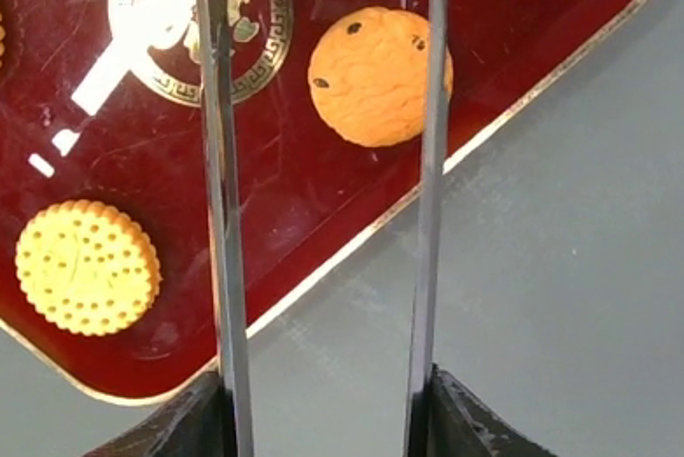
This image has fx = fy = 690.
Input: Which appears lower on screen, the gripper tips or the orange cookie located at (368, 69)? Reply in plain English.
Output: In the photo, the gripper tips appear lower than the orange cookie located at (368, 69).
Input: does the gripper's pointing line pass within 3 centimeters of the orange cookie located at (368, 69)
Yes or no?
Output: Yes.
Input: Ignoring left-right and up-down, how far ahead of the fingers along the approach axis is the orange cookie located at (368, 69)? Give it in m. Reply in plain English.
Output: The remaining forward travel before the fingers are even with the orange cookie located at (368, 69) is 0.103 meters.
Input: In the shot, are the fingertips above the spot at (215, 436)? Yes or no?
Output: Yes.
